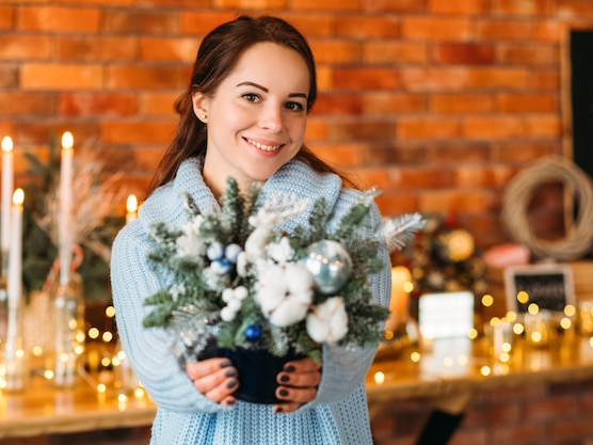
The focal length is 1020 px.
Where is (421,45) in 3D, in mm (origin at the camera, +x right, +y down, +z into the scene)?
(375, -530, 3062)

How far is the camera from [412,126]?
3066 mm

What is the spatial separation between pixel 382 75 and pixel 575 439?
4.57ft

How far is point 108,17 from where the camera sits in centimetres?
265

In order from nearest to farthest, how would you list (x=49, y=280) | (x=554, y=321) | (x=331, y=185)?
1. (x=331, y=185)
2. (x=49, y=280)
3. (x=554, y=321)

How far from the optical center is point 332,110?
295 centimetres

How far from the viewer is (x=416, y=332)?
8.89 feet

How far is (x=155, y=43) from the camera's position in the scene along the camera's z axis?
2.71 meters

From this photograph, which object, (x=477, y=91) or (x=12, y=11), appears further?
(x=477, y=91)

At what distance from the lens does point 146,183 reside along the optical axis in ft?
8.96

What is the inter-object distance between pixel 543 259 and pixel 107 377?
1427mm

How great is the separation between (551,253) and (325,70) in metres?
0.88

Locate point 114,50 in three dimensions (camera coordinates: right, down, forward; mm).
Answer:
(-475, -449, 2662)

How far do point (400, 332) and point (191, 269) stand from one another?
1.36 metres

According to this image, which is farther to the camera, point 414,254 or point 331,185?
point 414,254

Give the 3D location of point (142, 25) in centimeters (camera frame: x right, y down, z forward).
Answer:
(-41, -52, 269)

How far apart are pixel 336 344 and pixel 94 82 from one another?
1575mm

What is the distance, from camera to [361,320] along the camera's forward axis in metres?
1.26

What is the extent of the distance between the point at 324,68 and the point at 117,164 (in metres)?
0.67

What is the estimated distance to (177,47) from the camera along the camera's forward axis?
8.96ft

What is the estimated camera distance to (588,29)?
3.22 m

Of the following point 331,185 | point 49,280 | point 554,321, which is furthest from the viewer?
point 554,321

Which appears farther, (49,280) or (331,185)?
(49,280)
